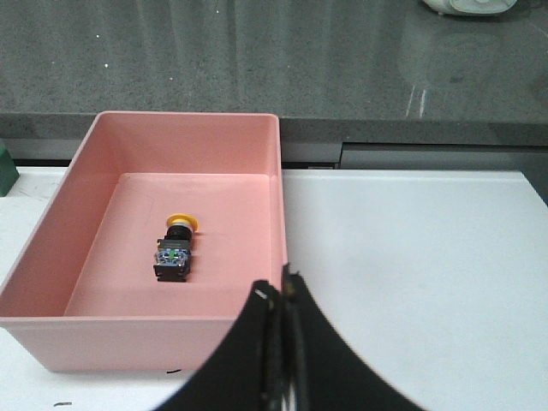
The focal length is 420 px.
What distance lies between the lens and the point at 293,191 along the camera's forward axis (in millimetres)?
610

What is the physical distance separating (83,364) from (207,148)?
312 millimetres

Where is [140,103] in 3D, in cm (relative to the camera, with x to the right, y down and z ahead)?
(-18.4, -13.1, 59.9)

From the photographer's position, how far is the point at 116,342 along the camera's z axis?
36.0 cm

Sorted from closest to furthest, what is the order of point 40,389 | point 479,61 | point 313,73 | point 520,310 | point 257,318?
point 257,318 → point 40,389 → point 520,310 → point 313,73 → point 479,61

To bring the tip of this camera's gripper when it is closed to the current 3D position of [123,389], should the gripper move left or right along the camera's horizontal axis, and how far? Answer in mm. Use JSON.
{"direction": "left", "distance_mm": 140}

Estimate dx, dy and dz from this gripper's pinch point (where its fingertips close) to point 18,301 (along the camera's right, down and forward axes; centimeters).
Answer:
(-22.3, 6.0, 25.3)

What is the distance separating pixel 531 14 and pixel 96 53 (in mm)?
916

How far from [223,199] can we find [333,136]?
7.24 inches

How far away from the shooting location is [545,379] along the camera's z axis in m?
0.412

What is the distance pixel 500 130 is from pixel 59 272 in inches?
23.40

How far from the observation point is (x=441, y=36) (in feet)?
2.716

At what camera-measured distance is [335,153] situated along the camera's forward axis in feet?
2.089

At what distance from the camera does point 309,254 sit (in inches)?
20.56

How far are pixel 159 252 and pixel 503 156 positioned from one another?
1.709ft

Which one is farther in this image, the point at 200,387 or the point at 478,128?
the point at 478,128

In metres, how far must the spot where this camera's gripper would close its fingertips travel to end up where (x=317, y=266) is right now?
0.400

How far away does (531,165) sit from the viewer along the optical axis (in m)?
0.654

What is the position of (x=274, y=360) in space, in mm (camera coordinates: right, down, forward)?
(1, 32, 83)

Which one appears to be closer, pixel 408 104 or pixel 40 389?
pixel 40 389

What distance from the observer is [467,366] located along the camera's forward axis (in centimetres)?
42.1

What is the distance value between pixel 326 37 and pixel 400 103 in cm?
25.9

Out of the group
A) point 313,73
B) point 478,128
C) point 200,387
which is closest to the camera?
point 200,387

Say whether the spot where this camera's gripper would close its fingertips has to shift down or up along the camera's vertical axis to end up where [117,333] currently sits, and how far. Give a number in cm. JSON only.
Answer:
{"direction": "down", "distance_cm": 8.1}

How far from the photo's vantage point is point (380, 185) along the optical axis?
0.626 m

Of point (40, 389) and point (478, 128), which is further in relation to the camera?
point (478, 128)

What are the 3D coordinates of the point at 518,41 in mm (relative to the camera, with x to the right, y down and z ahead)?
(478, -298, 822)
